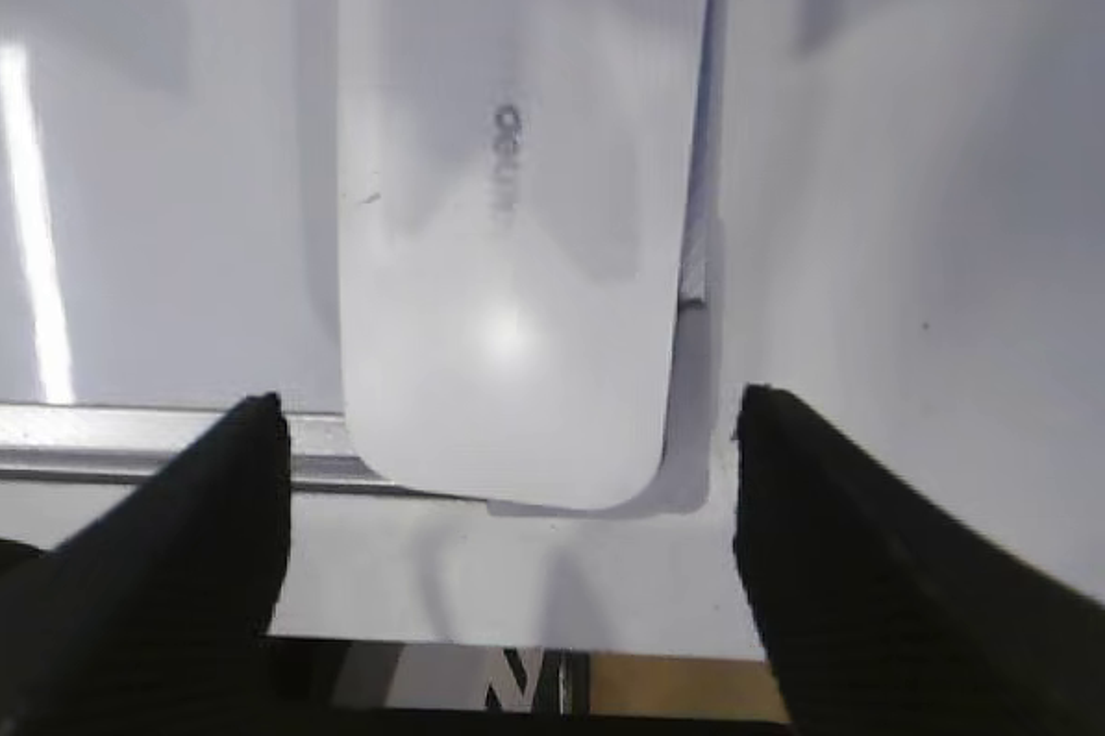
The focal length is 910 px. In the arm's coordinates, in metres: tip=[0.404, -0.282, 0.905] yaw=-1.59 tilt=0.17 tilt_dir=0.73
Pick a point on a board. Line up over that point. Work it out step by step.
Board: pixel (124, 126)
Where the gripper would land: (532, 329)
Offset right in the picture: about -0.094 m
Offset up in the picture: about 0.028 m
Picture right, in the arm's axes = (cos(yaw), sin(yaw)) = (cos(-1.59), sin(-1.59)) = (-0.019, -1.000)
Picture up, in the arm's axes = (-sin(yaw), cos(yaw)) = (1.000, -0.019)
Move = offset right * picture right + offset up * picture up = -0.094 * (-0.019, -1.000) + 0.028 * (1.000, -0.019) = (0.030, 0.093) m
Goal = tip + move = (0.404, -0.282) + (0.030, 0.093) = (0.434, -0.189) m
Length of the move = sqrt(0.030^2 + 0.093^2) = 0.098 m
Lined up before the move (within 0.02 m)? 0.098 >= 0.02, so no
